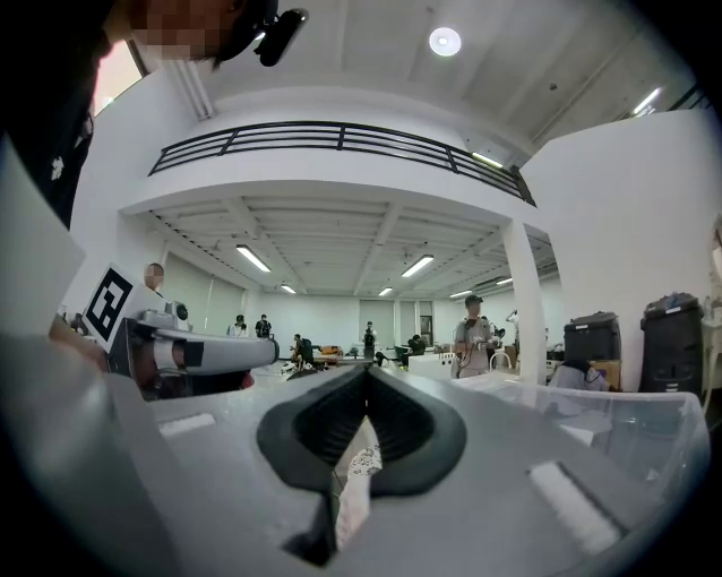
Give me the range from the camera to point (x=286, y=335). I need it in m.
5.26 m.

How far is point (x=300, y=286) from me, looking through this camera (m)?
5.24 m.

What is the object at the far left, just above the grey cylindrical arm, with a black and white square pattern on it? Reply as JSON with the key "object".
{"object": "fiducial marker tag"}

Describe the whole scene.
A fisheye view from a gripper shows a large white room with a railed upper level and strip lights under it. Several people are standing or sitting around the room, and one person leans in close at the upper left. Dark gripper fingers are in the foreground, with a clear plastic bin and black cases off to the right.

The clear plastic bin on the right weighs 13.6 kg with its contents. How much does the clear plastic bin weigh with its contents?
13.6 kg

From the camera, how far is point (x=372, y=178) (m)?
1.41 m.

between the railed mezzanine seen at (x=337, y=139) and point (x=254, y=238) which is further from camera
Point (x=254, y=238).

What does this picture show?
It shows a gripper's wide-angle view of a busy white workspace with people at work beneath a railed upper floor.

